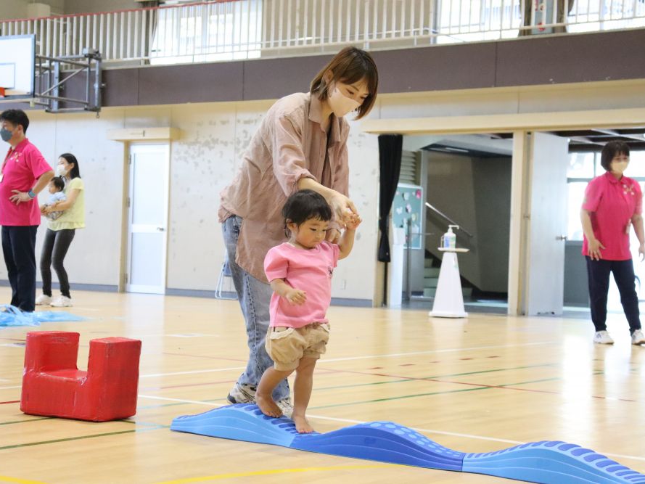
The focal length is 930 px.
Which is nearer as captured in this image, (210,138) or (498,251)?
(210,138)

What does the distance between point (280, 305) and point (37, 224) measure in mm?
4513

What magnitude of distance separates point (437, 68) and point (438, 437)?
28.5 ft

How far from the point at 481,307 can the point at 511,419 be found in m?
9.92

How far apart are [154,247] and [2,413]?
1087cm

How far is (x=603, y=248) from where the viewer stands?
7.26 meters

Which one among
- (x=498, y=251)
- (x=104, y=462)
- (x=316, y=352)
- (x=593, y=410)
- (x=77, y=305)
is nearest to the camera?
(x=104, y=462)

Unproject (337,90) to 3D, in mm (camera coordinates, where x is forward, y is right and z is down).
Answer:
(3064, 50, -499)

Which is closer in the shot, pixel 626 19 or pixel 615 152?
pixel 615 152

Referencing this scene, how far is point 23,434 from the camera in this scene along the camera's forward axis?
2.88 metres

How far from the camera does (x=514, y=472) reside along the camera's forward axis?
8.07 ft

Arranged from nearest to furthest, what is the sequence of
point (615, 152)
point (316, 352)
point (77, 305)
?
point (316, 352) < point (615, 152) < point (77, 305)

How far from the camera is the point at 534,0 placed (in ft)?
36.1

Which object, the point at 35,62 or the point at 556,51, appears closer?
the point at 556,51

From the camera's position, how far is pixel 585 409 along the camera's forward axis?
3813 millimetres

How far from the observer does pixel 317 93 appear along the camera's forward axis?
124 inches

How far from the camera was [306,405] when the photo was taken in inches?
118

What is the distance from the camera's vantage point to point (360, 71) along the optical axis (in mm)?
2999

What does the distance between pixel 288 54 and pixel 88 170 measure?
3665 mm

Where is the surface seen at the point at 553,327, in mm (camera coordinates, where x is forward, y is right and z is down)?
(9246, 2303, 852)

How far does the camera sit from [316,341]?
2934 mm

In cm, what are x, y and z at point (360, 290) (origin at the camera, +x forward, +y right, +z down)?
(1228, 51, 64)

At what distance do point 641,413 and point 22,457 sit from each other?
2.45m
